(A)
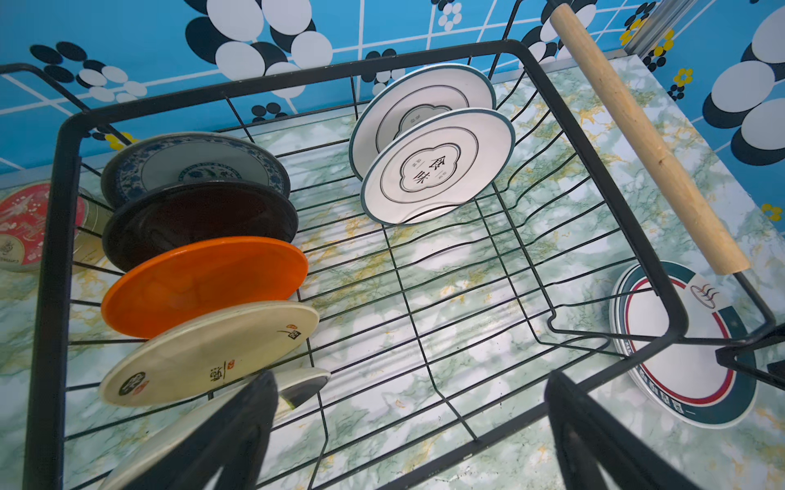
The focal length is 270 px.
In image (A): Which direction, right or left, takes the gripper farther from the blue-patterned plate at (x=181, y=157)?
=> right
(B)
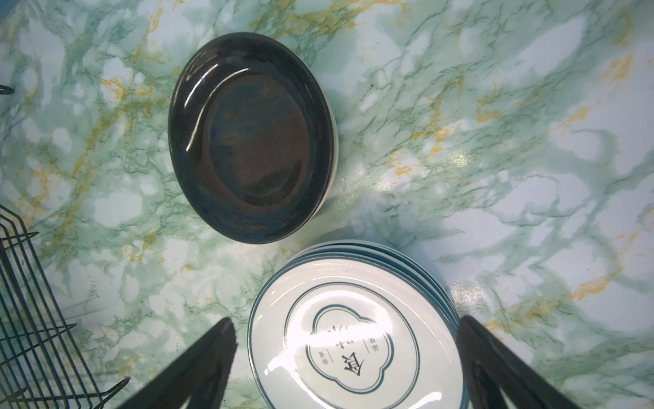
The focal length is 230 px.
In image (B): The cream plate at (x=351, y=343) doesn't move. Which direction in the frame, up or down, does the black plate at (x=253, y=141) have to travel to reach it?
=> down
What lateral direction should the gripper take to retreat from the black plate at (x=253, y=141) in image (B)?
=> right
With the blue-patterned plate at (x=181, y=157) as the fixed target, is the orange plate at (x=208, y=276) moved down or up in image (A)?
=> up
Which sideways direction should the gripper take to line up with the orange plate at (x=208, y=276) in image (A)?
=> left
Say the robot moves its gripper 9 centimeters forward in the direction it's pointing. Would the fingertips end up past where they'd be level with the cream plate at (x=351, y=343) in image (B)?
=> yes
